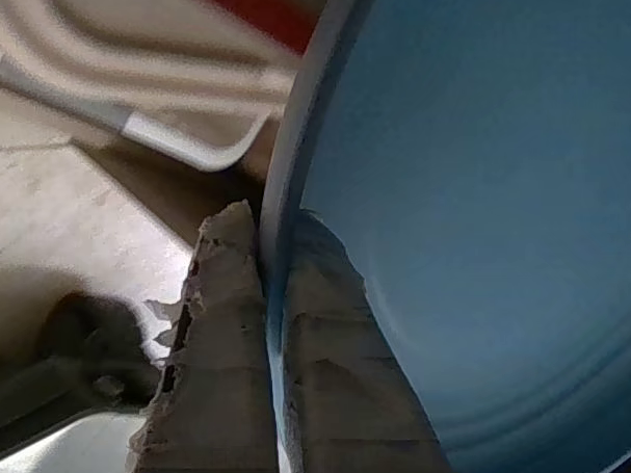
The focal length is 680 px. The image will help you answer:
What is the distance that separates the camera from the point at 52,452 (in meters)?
0.473

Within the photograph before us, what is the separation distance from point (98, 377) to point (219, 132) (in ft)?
0.805

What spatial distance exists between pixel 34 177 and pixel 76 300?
13.2cm

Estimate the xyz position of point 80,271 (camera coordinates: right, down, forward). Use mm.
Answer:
(-257, 38, 707)

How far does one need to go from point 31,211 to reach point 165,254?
7.04 inches

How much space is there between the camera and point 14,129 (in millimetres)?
594

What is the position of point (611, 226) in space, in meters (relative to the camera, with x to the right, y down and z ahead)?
(0.091, -0.003, 0.229)

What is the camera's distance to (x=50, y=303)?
695mm

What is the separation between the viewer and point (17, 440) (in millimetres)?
459

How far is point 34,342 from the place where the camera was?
70.1 centimetres

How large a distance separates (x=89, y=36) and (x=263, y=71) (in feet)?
0.211

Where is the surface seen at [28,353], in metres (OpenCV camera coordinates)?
(-0.317, 0.129, 0.701)

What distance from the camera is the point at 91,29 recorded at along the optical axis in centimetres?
21.6

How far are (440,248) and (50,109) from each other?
0.393 meters

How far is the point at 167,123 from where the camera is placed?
38.2 cm

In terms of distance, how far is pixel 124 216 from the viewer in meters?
0.716

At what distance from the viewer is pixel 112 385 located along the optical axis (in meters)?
0.530
